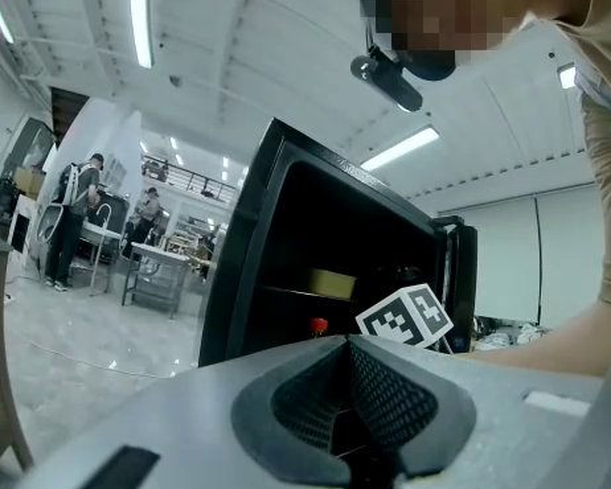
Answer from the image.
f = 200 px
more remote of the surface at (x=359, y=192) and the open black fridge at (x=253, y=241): the surface at (x=359, y=192)
